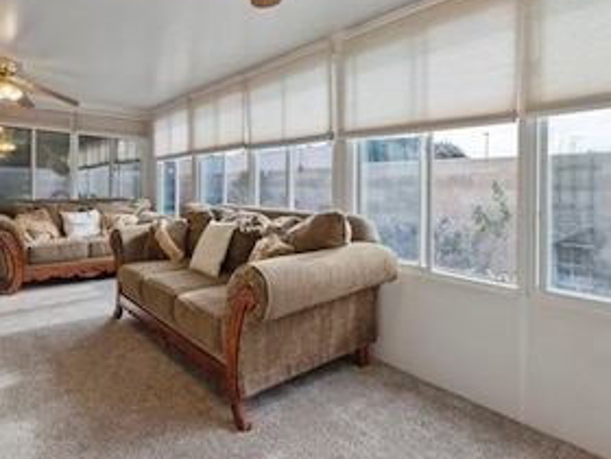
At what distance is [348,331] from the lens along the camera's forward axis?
2.78 metres

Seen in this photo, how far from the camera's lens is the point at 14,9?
2.79m

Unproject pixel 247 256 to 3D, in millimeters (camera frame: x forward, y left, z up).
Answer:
(3197, 392, -162)

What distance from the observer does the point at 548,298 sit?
218 cm

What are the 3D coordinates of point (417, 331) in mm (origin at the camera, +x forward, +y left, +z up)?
(2767, -677, -580)

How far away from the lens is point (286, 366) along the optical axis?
2.48 m

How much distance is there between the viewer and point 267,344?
2.37 meters

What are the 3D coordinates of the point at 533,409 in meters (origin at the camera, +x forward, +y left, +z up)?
(2.25, -1.10, -0.84)

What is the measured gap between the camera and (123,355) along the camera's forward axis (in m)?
3.10

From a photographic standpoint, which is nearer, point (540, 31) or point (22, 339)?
point (540, 31)

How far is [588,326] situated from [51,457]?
93.4 inches

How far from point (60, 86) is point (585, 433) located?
18.0 feet

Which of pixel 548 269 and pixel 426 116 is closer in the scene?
pixel 548 269

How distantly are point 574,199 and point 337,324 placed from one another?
4.63 ft

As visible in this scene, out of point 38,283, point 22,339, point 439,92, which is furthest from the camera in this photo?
point 38,283

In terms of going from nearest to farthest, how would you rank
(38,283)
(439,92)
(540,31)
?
(540,31) < (439,92) < (38,283)

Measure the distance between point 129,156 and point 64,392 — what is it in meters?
4.60

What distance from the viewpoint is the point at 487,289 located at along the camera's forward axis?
95.2 inches

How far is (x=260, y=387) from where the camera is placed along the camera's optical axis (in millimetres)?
2375

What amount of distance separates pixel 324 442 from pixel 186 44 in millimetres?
2931

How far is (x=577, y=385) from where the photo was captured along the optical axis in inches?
82.4

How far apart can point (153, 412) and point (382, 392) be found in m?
1.20
